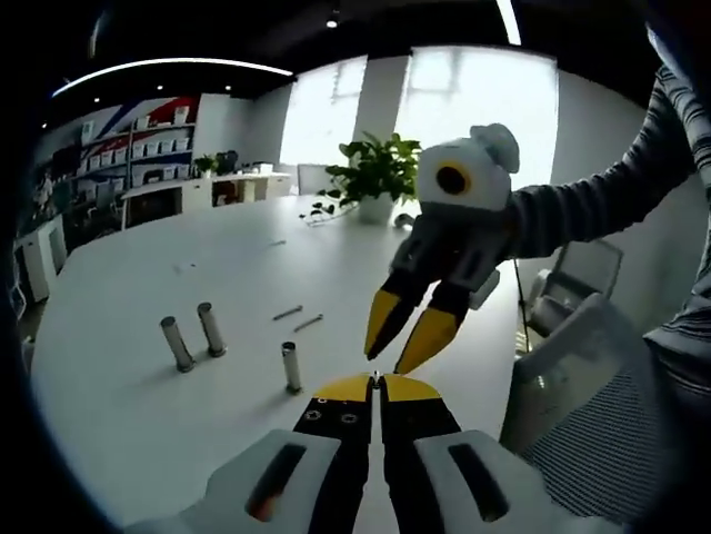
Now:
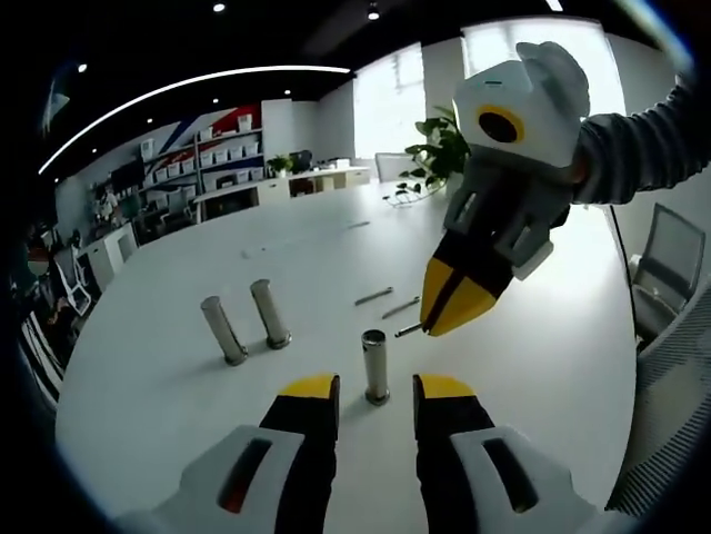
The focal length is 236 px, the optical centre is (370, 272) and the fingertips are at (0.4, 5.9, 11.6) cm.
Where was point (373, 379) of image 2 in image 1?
[290, 376]
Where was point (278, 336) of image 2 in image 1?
[218, 347]
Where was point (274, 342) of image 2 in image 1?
[215, 351]
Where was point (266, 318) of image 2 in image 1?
[209, 334]
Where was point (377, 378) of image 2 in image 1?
[292, 376]
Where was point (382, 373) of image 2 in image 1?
[296, 372]
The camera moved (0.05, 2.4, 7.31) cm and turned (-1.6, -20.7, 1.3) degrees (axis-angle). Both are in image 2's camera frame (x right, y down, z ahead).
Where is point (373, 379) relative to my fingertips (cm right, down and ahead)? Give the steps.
In image 1: (290, 376)
Lens distortion: too large to triangulate
Depth ≈ 14.4 cm
Right of the camera ≈ 0.2 cm
Down from the camera ≈ 7.1 cm
Offset = (right, down, depth) − fingertips = (0.2, 7.1, 14.4) − (0.4, 5.9, 11.6) = (-0.2, 1.2, 2.8) cm
Would the fingertips close on that exact spot? no
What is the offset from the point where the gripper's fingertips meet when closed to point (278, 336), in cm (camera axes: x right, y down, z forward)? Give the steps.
In image 1: (218, 347)
Lens distortion: too large to triangulate
Depth ≈ 20.2 cm
Right of the camera ≈ -8.6 cm
Down from the camera ≈ 6.0 cm
Offset = (right, down, depth) − fingertips = (-8.6, 6.0, 20.2) − (0.4, 5.9, 11.6) = (-9.0, 0.1, 8.6) cm
Would the fingertips close on that exact spot? no
